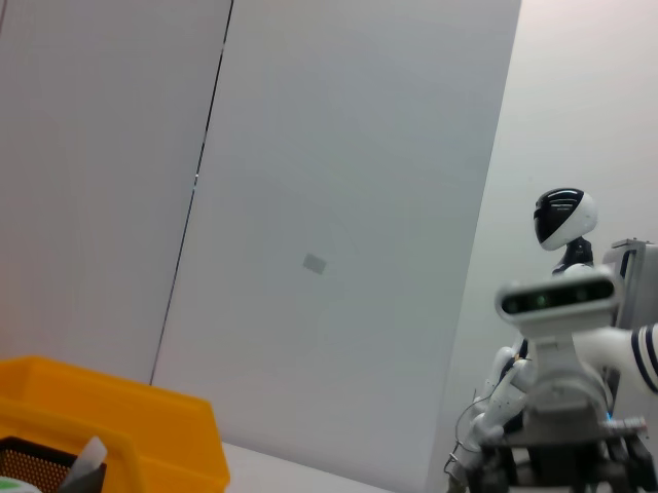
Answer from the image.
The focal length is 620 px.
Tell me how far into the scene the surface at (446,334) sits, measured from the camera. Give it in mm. Estimated at 839 millimeters.
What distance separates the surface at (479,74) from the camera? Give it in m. Close to 0.854 meters.
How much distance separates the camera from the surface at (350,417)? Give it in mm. The camera is 861 millimeters from the surface at (350,417).
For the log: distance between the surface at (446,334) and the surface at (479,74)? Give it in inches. Around 14.0 inches, point to point.
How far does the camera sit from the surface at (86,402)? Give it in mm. Looks like 585 millimeters.
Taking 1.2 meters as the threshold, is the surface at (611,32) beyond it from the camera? yep
